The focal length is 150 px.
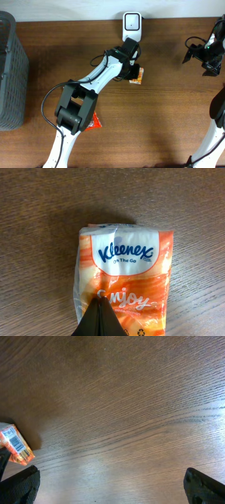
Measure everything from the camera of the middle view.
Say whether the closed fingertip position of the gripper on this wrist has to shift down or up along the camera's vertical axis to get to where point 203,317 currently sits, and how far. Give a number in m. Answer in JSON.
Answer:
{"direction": "down", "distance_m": 0.035}

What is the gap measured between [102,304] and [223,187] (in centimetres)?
14.1

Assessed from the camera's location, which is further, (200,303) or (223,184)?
(200,303)

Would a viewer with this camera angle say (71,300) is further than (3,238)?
Yes

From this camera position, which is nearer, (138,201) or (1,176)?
(1,176)

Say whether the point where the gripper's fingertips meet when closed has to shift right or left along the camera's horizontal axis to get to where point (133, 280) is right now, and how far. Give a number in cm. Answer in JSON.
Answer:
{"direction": "right", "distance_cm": 2.0}

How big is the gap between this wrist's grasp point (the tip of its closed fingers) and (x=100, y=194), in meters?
0.071

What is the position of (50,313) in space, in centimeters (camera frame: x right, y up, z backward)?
(-4.2, -4.2, -10.0)

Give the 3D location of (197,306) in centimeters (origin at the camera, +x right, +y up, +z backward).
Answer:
(8.4, -5.4, -15.7)

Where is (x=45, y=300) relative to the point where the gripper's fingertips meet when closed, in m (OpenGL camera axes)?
(-0.036, 0.002, -0.003)

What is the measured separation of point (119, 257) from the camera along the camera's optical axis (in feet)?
0.272

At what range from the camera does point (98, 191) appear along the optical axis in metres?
0.096

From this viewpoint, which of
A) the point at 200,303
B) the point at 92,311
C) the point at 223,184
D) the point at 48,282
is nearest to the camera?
the point at 92,311

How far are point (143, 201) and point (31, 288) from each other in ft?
0.313

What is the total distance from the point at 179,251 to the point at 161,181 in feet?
0.191

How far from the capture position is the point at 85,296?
87 millimetres

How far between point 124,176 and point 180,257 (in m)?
0.081

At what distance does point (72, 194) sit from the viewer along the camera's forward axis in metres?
0.090

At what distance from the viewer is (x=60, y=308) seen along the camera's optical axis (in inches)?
4.04

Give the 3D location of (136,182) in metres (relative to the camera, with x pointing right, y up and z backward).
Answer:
(0.016, 0.047, -0.105)

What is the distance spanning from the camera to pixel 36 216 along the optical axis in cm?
8.5

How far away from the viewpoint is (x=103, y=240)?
7.8 cm

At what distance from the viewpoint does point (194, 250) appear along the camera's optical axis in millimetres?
139

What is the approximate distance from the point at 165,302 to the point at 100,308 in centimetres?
4.2

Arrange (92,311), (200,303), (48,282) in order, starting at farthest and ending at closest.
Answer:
(200,303), (48,282), (92,311)

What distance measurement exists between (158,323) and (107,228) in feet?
0.218

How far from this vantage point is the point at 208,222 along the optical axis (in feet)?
0.452
